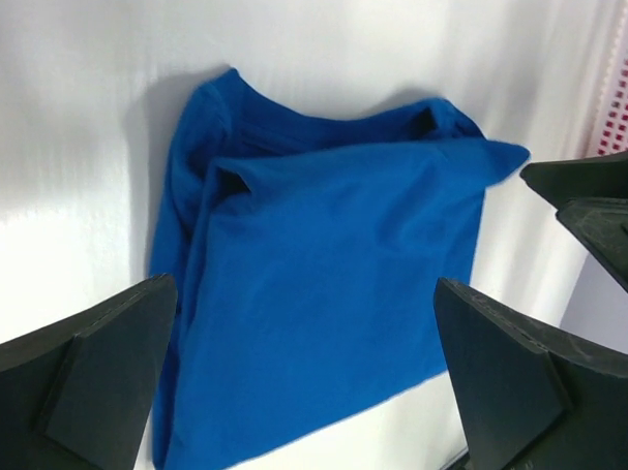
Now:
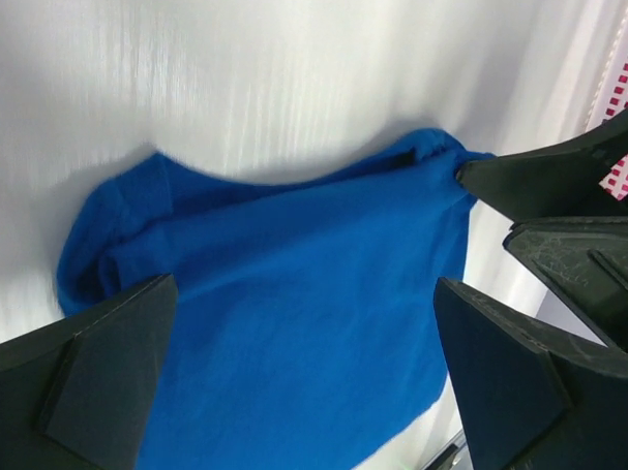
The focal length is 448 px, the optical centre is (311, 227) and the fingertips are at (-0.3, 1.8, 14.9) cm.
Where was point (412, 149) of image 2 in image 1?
[426, 111]
